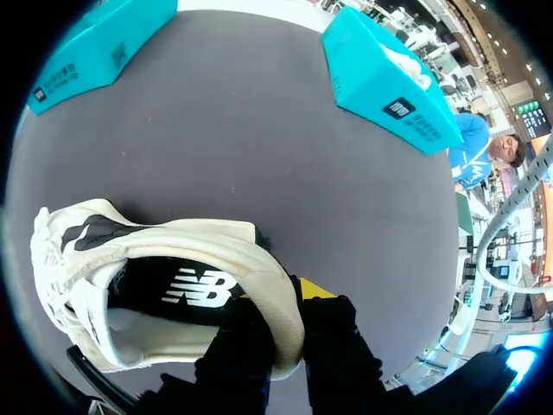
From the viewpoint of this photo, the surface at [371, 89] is 22.4 centimetres away.
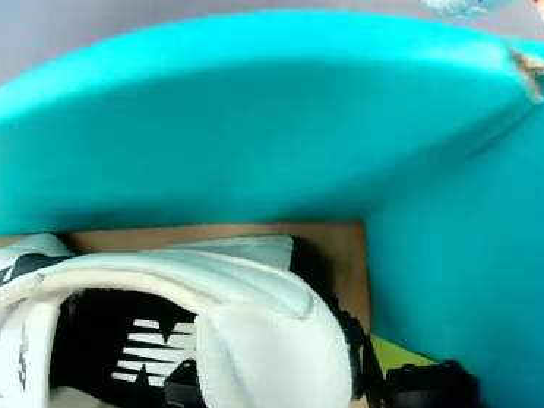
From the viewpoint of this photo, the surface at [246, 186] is 8.7 centimetres away.
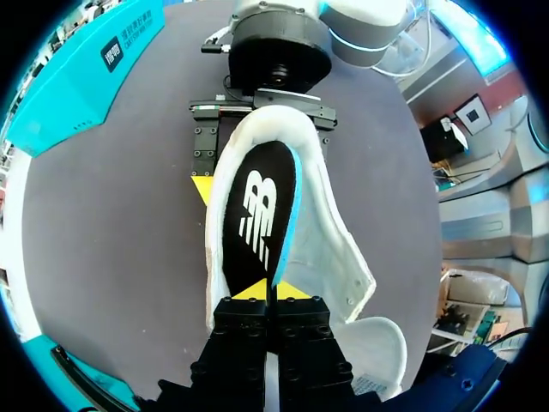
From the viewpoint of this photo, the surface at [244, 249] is 11.5 centimetres away.
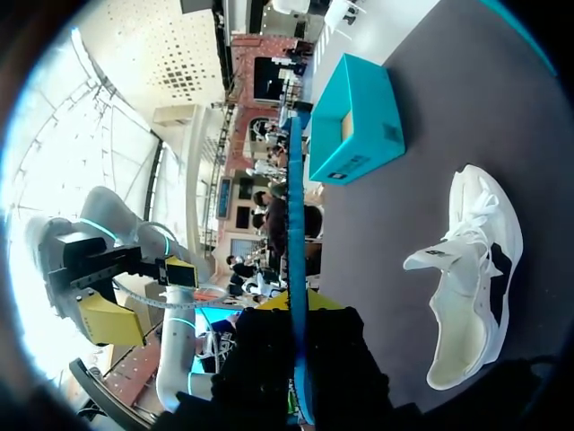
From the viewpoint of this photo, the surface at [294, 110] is 418.3 centimetres away.
